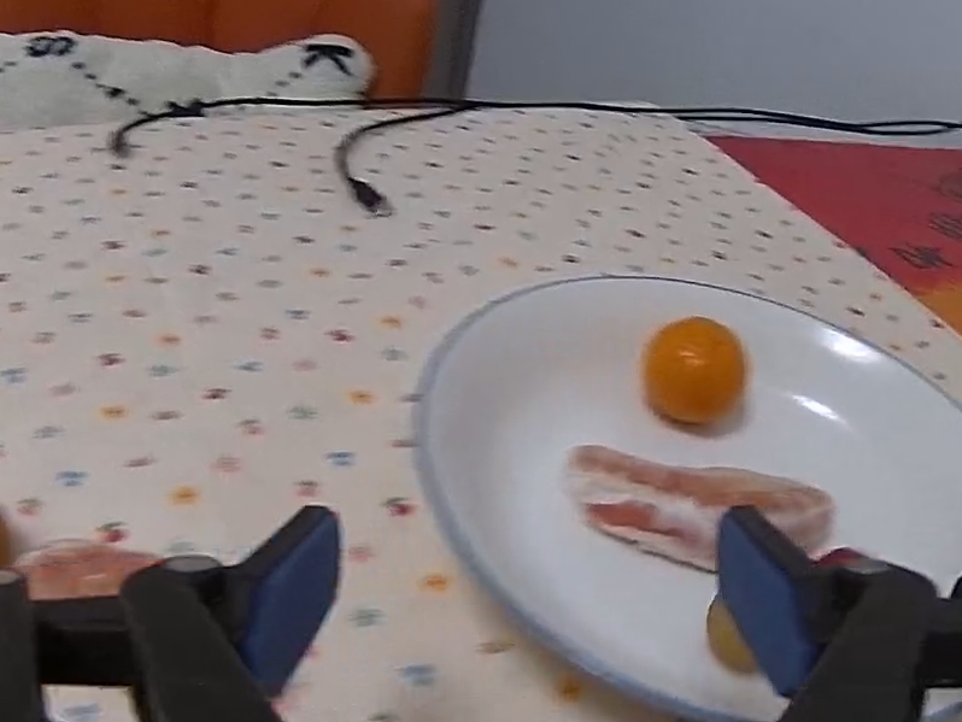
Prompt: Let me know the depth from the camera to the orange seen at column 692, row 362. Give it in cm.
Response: 31.1 cm.

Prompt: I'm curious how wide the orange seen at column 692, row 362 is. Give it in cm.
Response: 3.7 cm.

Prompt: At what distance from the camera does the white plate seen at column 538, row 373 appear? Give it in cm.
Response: 30.6 cm.

